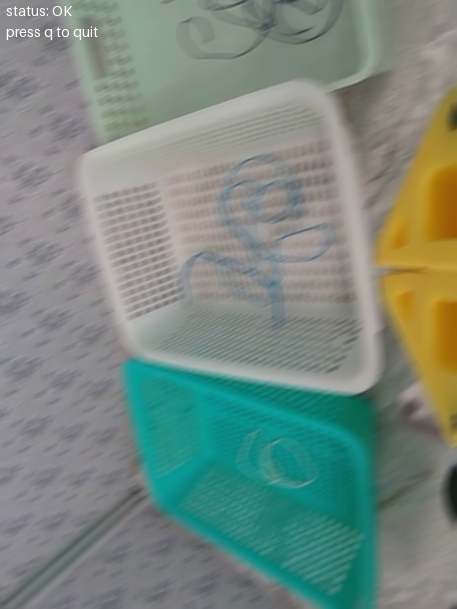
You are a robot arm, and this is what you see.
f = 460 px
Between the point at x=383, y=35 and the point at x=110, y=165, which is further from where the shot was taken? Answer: the point at x=110, y=165
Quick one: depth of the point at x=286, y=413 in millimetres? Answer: 460 millimeters
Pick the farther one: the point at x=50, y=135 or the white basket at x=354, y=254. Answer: the point at x=50, y=135
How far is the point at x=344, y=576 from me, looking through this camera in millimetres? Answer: 552 millimeters
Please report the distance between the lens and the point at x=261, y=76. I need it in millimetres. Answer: 450 millimeters
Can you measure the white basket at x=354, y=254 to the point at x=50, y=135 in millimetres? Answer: 484 millimeters
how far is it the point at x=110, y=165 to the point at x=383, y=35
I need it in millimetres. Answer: 324 millimeters
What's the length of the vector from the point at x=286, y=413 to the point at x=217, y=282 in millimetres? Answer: 205 millimeters
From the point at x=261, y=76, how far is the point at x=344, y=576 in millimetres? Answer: 570 millimeters
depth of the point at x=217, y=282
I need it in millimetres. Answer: 595 millimeters
